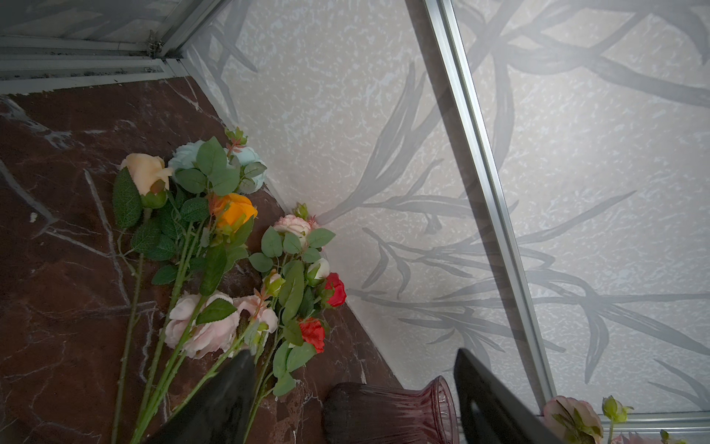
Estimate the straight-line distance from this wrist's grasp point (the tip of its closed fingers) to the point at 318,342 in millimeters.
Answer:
350

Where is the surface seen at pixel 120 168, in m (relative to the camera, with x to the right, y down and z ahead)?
(-0.268, -0.056, 0.285)

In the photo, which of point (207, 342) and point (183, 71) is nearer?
point (207, 342)

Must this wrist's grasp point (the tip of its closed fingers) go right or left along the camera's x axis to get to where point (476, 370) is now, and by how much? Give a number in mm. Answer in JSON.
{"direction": "right", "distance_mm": 40}

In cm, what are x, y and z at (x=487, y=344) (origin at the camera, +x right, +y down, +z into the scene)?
(35.5, 30.6, 66.1)

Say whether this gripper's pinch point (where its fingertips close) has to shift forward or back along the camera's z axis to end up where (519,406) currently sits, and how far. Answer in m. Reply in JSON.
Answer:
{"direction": "back", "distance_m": 0.029}

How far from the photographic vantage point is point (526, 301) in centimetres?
51.9

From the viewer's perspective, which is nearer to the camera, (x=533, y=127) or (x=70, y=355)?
(x=70, y=355)

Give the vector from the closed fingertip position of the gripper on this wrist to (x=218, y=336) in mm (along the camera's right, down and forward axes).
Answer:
(-156, 74, 194)

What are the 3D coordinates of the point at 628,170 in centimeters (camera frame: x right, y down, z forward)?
(45.0, -7.7, 40.6)

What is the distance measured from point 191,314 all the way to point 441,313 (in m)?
0.561

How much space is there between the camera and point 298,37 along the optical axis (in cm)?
40.5

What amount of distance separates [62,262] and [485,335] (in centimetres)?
78.0

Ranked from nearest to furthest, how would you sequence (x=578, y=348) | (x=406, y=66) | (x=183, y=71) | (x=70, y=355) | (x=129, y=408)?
(x=70, y=355) < (x=129, y=408) < (x=406, y=66) < (x=183, y=71) < (x=578, y=348)

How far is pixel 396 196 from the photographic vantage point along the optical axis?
510mm

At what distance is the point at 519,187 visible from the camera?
0.454 meters

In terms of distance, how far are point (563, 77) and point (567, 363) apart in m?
0.646

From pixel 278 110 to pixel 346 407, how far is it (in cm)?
51.9

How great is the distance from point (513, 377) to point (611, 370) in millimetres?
218

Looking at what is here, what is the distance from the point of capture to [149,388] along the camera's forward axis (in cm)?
24.4

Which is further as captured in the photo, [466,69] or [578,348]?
[578,348]

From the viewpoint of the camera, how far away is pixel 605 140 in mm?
392

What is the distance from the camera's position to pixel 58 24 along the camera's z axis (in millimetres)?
306

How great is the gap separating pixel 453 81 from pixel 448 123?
7.4 centimetres

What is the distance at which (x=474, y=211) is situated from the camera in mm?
492

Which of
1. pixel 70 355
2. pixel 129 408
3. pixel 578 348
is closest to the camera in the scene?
pixel 70 355

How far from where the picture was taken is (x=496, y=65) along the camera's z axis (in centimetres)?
37.4
